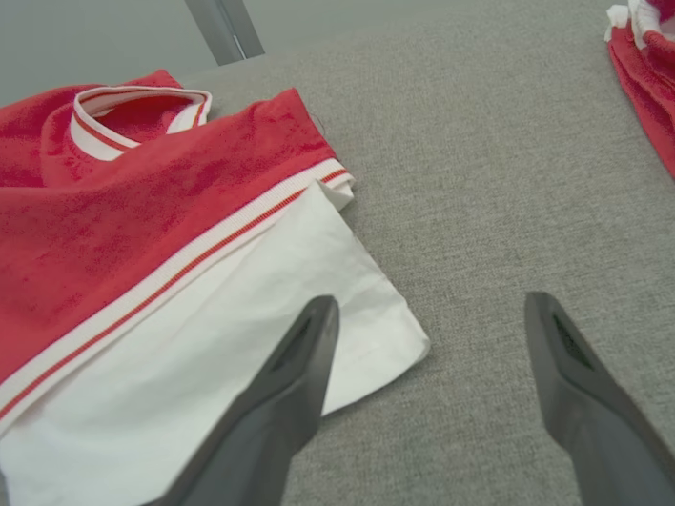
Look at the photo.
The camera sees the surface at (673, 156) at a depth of 17 centimetres.
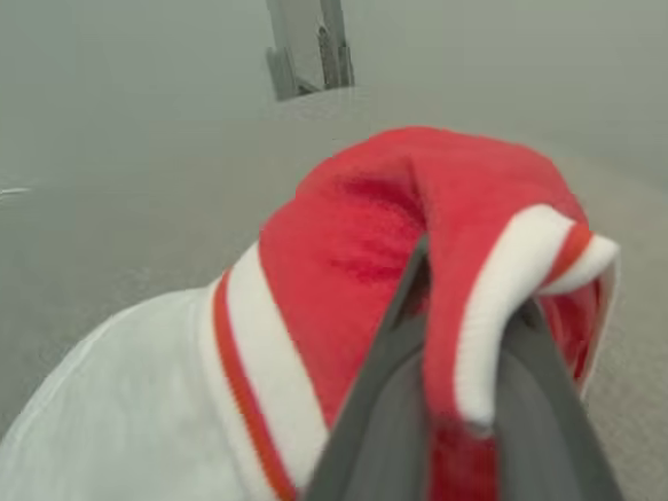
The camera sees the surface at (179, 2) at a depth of 95 centimetres.
